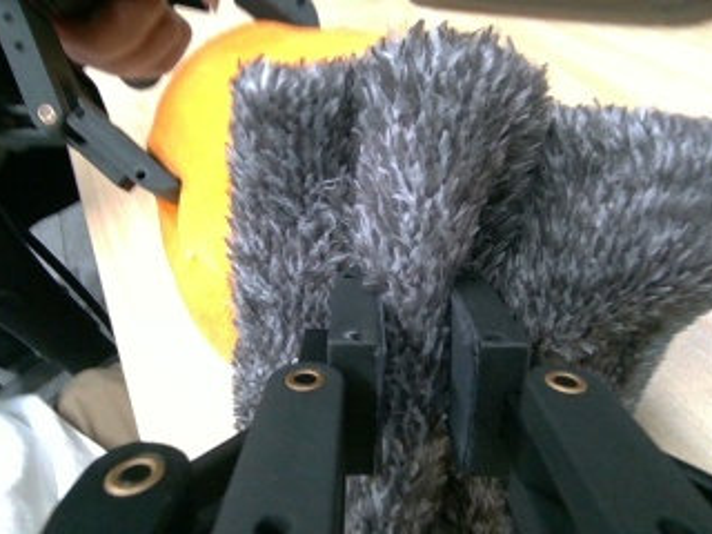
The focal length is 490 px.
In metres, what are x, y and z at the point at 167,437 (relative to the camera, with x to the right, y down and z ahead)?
(-0.080, 0.072, 0.204)

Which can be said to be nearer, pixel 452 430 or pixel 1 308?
pixel 452 430

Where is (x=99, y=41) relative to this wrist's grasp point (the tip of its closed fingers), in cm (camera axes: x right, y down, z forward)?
(-11.2, -9.7, 8.1)

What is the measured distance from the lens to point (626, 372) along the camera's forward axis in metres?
0.091

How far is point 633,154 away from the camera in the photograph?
7.8cm

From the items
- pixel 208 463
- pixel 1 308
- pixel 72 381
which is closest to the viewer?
pixel 208 463

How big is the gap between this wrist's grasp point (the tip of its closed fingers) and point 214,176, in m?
0.071

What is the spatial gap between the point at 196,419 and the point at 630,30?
277mm

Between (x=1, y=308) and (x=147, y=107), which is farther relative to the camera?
(x=1, y=308)

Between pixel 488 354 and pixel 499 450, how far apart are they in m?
0.017

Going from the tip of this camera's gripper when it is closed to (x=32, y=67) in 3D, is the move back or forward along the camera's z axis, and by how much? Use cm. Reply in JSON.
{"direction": "forward", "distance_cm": 3.8}

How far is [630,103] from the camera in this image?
21.4 cm

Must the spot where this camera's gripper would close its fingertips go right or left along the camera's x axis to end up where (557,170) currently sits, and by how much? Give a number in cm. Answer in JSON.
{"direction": "right", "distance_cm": 2.6}

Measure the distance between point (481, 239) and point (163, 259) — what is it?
0.730 ft

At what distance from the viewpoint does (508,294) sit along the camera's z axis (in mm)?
90

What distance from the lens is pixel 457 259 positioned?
0.269ft

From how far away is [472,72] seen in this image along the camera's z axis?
0.072 metres

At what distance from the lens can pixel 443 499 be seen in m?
0.094

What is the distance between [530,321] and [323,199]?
0.043 metres

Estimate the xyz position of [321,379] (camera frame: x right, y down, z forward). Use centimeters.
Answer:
(-0.5, 1.5, 6.6)

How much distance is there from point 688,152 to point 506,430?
2.05 inches

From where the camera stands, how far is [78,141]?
15.4cm

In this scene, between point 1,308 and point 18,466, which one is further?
point 1,308

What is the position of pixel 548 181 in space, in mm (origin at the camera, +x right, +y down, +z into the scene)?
(34, -15, 84)

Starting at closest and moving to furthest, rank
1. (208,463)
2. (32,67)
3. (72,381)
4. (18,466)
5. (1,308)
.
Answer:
(208,463), (32,67), (18,466), (72,381), (1,308)

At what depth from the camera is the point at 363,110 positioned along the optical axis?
0.080m

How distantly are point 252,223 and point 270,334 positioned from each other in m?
0.022
